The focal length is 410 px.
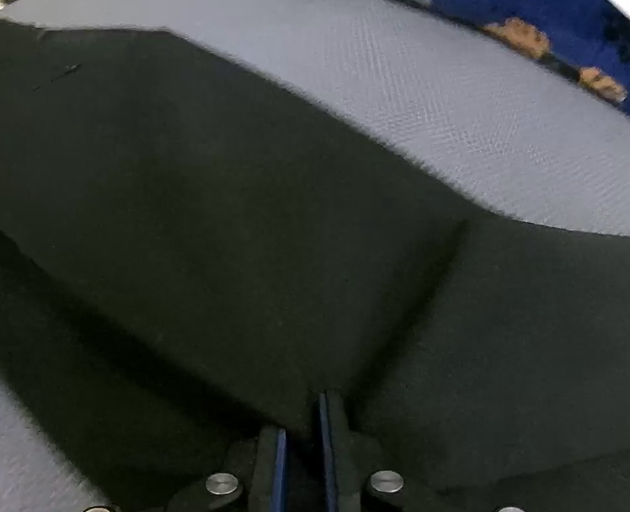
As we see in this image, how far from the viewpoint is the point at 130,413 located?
12.4 cm

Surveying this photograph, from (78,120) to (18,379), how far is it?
0.123 meters

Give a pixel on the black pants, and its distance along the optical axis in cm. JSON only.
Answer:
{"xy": [186, 191], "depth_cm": 14.9}

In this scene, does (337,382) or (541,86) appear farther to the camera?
(541,86)

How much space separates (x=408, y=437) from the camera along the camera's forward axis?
0.107 meters

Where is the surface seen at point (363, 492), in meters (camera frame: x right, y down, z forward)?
(0.010, 0.045, 0.070)

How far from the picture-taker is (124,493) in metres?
0.112

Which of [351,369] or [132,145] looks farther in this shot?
[132,145]

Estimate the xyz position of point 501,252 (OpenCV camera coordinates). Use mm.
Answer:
(73, -3, 151)

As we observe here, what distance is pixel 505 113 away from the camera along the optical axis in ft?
0.966

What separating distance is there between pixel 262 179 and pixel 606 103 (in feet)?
1.357

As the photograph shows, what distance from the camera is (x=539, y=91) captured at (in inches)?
12.93

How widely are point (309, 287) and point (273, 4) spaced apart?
36.3 cm

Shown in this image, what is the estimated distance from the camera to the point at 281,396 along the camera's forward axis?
11.1 cm

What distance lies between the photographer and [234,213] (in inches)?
5.69

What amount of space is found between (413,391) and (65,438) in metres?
0.125

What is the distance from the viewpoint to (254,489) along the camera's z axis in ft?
0.236

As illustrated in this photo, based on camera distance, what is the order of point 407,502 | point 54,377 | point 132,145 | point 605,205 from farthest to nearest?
point 605,205 → point 132,145 → point 54,377 → point 407,502

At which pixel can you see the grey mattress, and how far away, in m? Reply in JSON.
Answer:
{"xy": [440, 73], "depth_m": 0.315}
